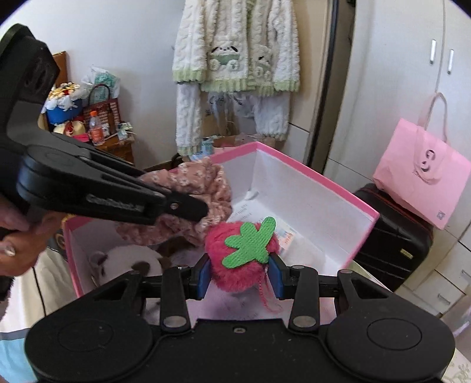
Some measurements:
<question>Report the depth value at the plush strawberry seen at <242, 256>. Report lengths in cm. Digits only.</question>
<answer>13.2</answer>
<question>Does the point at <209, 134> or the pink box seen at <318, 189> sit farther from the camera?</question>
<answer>point at <209, 134></answer>
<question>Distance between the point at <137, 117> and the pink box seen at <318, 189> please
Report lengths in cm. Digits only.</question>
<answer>132.1</answer>
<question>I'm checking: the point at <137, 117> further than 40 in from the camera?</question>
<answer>Yes</answer>
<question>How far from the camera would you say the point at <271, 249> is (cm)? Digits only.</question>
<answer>14.3</answer>
